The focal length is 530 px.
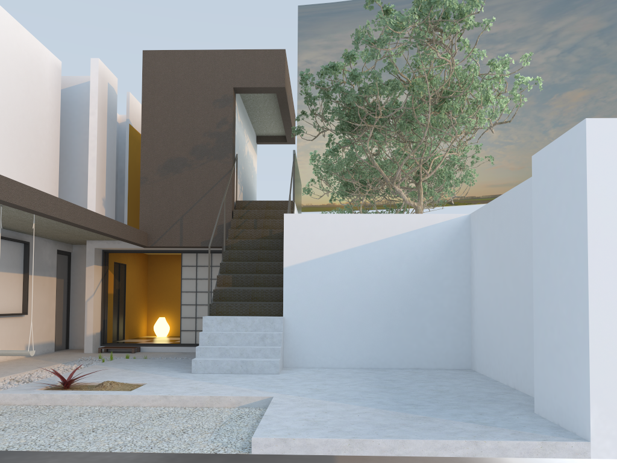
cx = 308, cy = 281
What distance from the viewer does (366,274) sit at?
775 centimetres

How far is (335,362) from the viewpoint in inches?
304

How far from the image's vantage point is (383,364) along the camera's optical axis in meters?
7.69

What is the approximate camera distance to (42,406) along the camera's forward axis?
5345 mm

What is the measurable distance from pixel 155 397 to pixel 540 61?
64.6 ft

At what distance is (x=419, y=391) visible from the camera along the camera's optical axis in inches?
224

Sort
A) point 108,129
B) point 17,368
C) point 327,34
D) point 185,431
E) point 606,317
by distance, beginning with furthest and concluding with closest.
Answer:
point 327,34, point 108,129, point 17,368, point 185,431, point 606,317

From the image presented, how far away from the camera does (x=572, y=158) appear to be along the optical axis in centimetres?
393

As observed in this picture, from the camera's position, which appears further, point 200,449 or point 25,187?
point 25,187

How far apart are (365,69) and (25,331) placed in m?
17.6

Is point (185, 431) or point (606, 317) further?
point (185, 431)

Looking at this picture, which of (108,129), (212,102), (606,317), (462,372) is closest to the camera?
(606,317)

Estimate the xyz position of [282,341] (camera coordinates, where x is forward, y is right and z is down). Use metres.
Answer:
(7.56, -0.36, 0.85)

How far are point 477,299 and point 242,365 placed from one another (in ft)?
10.9

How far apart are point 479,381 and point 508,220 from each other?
1.95m

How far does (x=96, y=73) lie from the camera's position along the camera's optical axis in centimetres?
1050

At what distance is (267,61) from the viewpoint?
1009 cm

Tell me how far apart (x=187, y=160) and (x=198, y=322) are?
3.17 m

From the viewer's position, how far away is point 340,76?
73.2 ft

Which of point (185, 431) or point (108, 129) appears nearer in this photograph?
point (185, 431)

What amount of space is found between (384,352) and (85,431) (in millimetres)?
4471

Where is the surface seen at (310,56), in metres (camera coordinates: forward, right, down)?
(22.57, 0.06, -9.56)

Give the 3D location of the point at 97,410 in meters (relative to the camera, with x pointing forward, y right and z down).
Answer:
(5.15, -2.05, 1.24)
